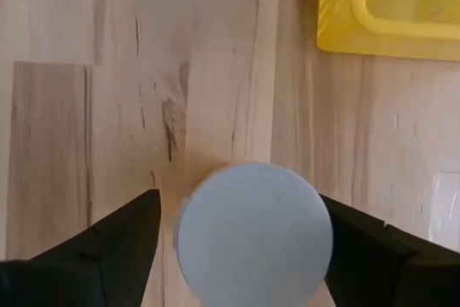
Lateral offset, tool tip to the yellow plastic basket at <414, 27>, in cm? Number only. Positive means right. +5.5
